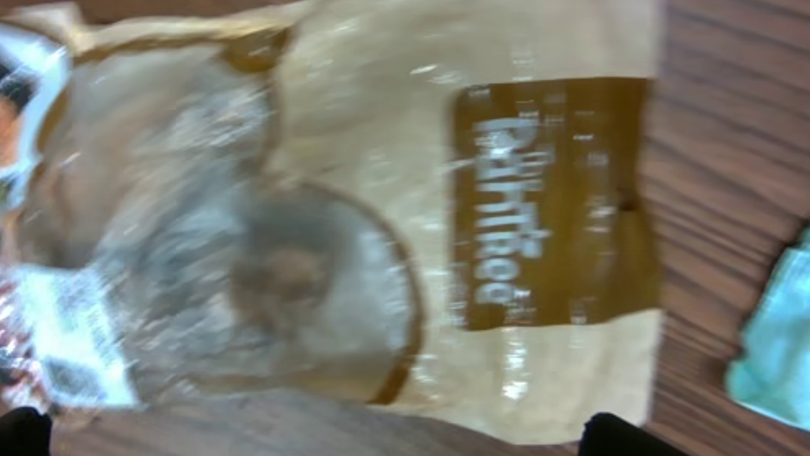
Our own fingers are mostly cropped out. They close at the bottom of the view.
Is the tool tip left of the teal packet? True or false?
true
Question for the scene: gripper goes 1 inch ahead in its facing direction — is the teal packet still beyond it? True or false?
true
